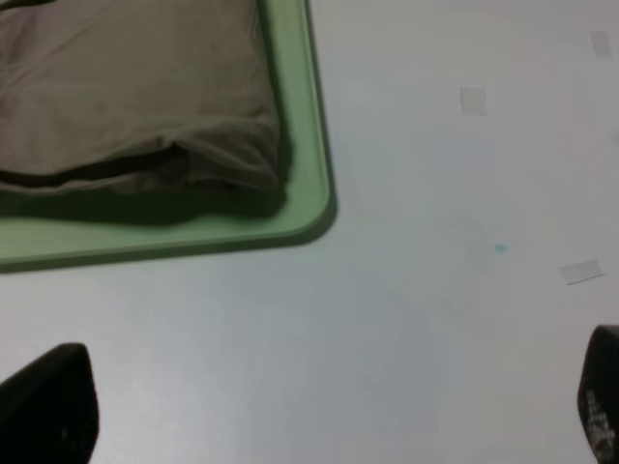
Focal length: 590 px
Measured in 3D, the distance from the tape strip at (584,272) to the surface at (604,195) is 6.6 centimetres.
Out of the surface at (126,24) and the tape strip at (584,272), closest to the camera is the tape strip at (584,272).
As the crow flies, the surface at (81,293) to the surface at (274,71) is 23.1 centimetres.
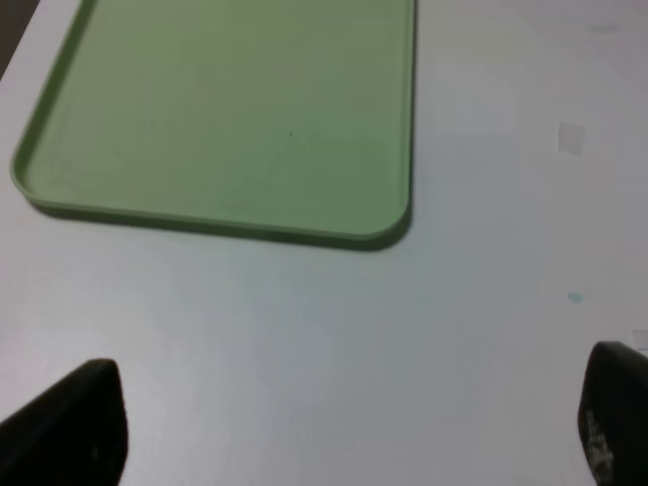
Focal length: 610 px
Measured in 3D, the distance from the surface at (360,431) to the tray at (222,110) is 24.8 centimetres.
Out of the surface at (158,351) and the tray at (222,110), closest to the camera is the surface at (158,351).
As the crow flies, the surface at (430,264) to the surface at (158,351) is 17.8 centimetres.
